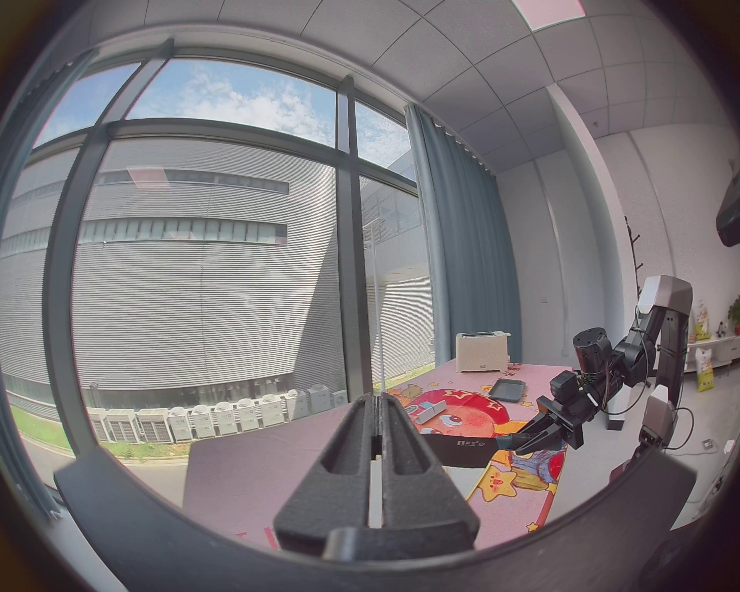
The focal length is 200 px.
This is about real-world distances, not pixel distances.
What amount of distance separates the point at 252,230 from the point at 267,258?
150mm

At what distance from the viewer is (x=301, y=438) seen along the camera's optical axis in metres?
0.416

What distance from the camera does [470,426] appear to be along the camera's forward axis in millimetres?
418

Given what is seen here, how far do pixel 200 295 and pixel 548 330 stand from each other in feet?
10.968

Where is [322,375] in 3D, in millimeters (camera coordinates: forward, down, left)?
(1004, 424, 251)

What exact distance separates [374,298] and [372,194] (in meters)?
0.706

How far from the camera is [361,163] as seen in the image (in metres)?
1.176

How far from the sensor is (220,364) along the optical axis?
72.0 centimetres

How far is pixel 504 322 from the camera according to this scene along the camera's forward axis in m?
1.955

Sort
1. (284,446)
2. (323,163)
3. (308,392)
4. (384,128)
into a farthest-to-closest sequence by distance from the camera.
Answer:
(384,128), (323,163), (308,392), (284,446)

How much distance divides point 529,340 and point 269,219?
3.140m

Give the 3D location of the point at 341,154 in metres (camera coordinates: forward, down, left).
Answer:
(1.081, -0.863, 0.175)

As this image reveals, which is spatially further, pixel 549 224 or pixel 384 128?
pixel 549 224

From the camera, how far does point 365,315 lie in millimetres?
1007

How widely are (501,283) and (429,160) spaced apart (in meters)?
1.480

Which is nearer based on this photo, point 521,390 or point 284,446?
point 284,446

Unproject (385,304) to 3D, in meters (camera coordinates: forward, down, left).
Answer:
(1.247, 0.057, -0.093)

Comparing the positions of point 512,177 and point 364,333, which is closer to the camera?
point 364,333

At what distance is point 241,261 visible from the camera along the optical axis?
0.801 metres

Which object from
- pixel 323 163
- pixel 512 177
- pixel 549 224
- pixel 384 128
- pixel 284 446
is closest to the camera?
pixel 284 446

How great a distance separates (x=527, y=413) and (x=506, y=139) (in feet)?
9.112

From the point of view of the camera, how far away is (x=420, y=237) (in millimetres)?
1489

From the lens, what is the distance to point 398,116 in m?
1.505
